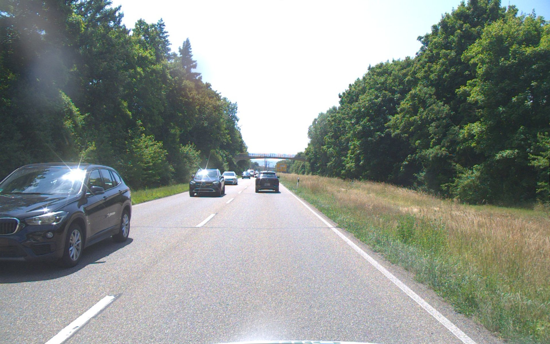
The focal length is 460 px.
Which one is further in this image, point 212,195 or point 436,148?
point 436,148

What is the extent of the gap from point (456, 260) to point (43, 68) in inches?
876

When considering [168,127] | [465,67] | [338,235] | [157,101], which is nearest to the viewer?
[338,235]

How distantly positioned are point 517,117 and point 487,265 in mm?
29544

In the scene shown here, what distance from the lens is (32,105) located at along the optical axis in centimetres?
2094

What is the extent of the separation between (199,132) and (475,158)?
1892 inches

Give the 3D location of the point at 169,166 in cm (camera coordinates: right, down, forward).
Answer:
(-1126, -29, 4723)

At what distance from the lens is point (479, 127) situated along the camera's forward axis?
104 feet

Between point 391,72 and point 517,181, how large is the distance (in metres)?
22.4

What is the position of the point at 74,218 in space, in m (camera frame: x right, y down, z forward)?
(-3.48, 0.79, 7.84)

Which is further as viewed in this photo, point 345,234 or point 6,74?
point 6,74

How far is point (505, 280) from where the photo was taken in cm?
739

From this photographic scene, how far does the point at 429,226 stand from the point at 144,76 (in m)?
39.2

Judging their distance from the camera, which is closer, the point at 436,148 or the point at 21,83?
the point at 21,83

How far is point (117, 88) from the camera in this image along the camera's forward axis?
40137 mm

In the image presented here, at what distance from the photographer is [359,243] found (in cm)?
1008

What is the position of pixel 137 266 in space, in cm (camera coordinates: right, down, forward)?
(-230, 150, 747)

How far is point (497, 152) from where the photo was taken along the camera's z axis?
31.3 meters

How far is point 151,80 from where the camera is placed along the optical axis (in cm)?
4782

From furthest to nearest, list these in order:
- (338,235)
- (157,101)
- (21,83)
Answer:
1. (157,101)
2. (21,83)
3. (338,235)

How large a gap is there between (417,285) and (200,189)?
23400 mm

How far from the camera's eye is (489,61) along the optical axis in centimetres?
3317

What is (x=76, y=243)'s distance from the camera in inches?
302
